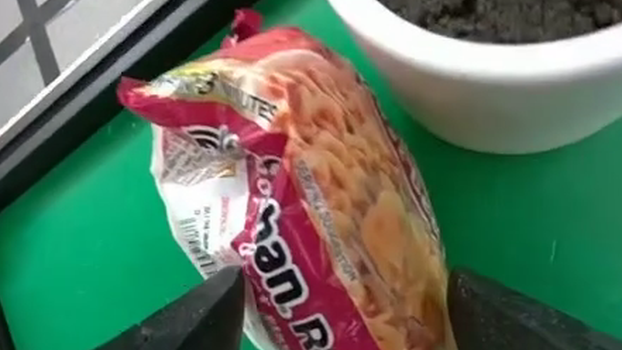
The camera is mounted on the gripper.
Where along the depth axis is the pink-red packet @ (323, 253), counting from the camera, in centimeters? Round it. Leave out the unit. 9
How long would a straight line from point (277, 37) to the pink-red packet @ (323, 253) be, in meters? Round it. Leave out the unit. 0.05
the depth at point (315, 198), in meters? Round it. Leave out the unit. 0.09
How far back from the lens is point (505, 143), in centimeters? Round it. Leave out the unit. 13
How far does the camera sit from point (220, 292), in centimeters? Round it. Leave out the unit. 9
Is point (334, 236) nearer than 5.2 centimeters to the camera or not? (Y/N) N.
